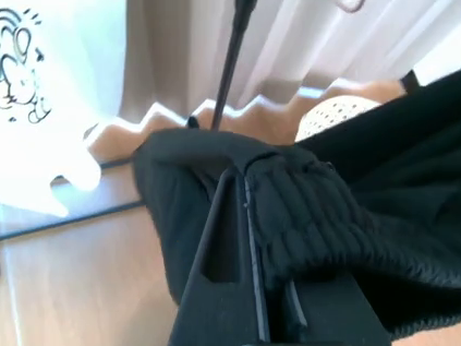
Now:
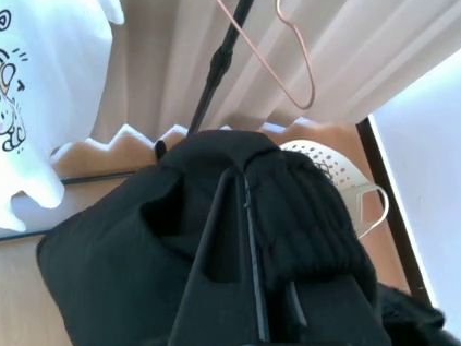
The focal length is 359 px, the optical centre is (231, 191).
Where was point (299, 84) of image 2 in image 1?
[334, 38]
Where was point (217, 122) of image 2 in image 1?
[250, 91]
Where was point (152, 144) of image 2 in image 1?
[183, 122]
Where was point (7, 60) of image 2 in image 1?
[19, 23]
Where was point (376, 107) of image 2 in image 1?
[421, 56]
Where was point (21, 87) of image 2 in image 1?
[40, 58]
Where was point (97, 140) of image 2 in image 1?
[128, 120]
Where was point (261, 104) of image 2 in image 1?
[295, 64]
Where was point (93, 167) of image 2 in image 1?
[127, 150]
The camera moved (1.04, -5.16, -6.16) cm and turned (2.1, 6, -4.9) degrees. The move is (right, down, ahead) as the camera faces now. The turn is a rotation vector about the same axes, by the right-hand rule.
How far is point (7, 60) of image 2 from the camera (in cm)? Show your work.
In image 1: (19, 23)
Lens distortion: small
Corrected for the turn = (19, 23) rotated by (-2.1, -6, 4.9) degrees = (-15, 8)
Shift in y = 8 − 60 = -52 px
Pixels from centre = 8 − 191 = -183 px
Depth = (focal length × move down − pixels from centre × move ahead) / shift = (359 × (-5.16) − (-183) × (-6.16)) / (-52) = (-1852.44 − 1127.28) / (-52) = -2979.72 / (-52) = 57.3 cm
